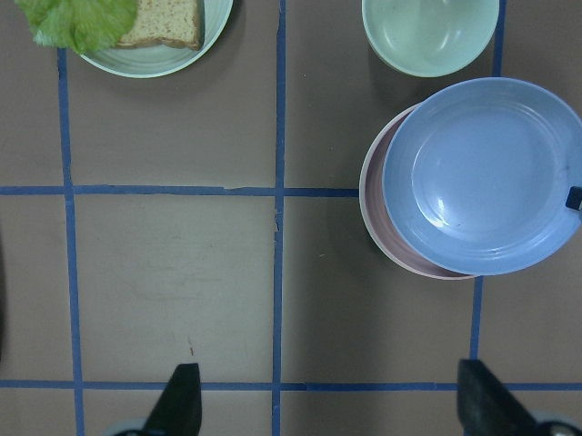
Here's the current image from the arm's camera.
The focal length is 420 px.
The distance separating the blue plate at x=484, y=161 from the fingertips is 35.3 cm.
